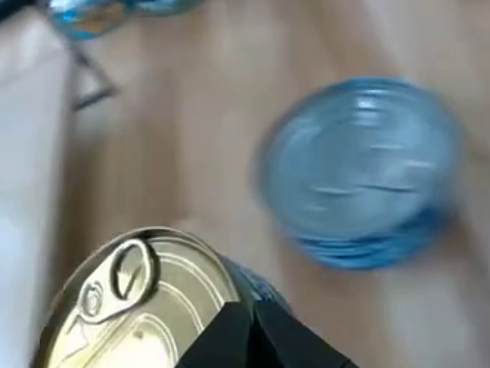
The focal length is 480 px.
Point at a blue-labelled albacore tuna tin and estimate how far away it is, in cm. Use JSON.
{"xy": [360, 150], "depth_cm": 20.5}
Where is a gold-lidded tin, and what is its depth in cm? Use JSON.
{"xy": [143, 296], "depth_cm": 14.6}
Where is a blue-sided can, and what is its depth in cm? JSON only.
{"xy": [167, 2], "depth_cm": 38.0}
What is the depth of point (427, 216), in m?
0.190
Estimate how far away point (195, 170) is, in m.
0.294
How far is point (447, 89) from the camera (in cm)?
23.7
